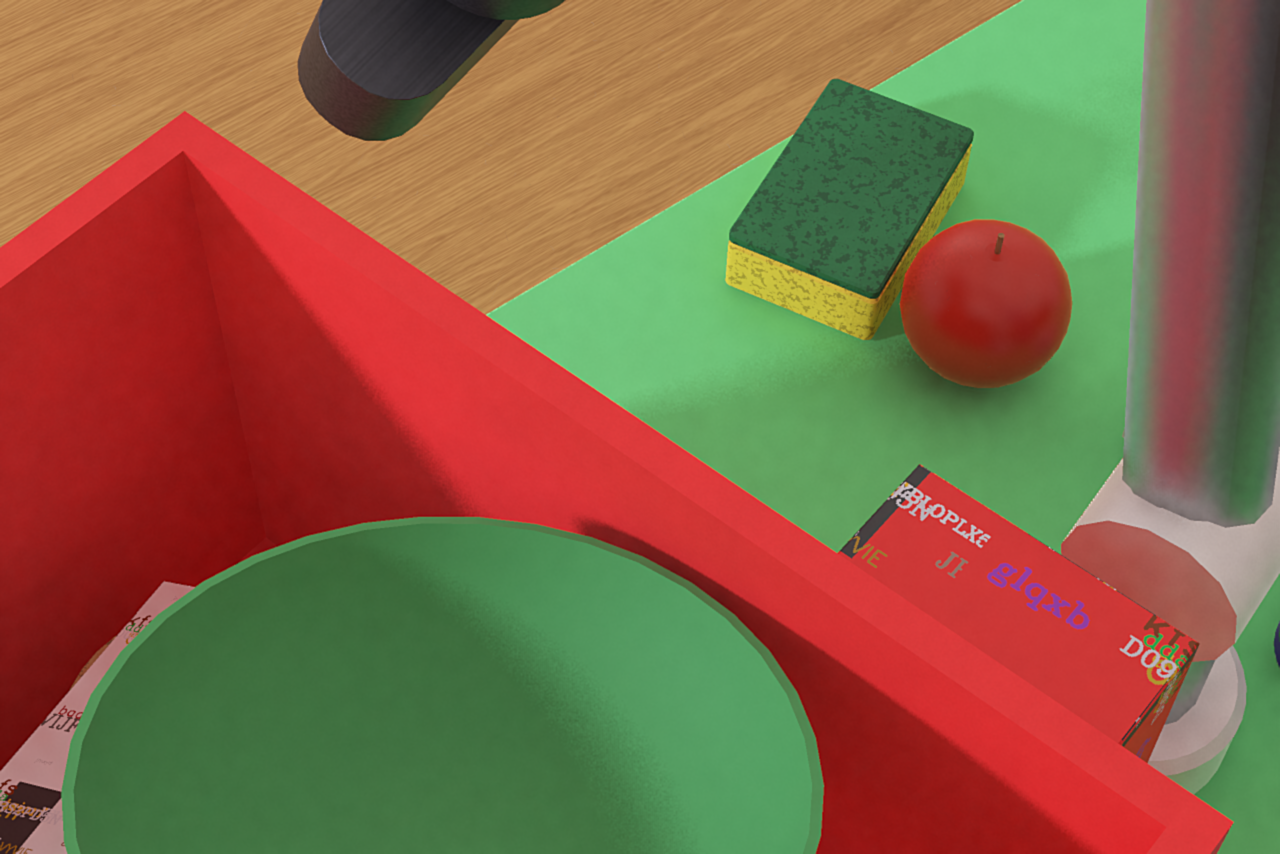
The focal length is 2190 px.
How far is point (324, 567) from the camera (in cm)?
62.9
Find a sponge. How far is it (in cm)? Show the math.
Location: (848, 208)
Edge pixels: (775, 162), (919, 248)
Size in pixels = √((919 - 775)² + (248 - 162)²) = 168 px
Actual size ≈ 7.2 cm
Distance = focal length · actual size / size in pixels = 2190 · 7.2 / 168 = 93.9 cm
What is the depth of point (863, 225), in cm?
91.4
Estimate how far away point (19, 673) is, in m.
0.77
